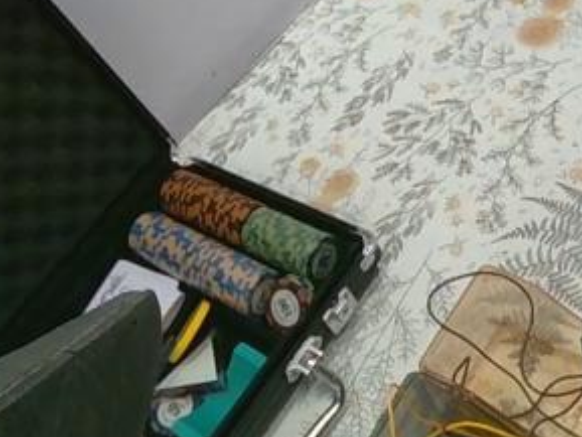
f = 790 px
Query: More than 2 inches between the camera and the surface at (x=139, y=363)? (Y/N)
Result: Y
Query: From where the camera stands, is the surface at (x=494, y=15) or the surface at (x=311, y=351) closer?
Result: The surface at (x=311, y=351)
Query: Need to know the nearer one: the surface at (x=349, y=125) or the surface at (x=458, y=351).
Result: The surface at (x=458, y=351)
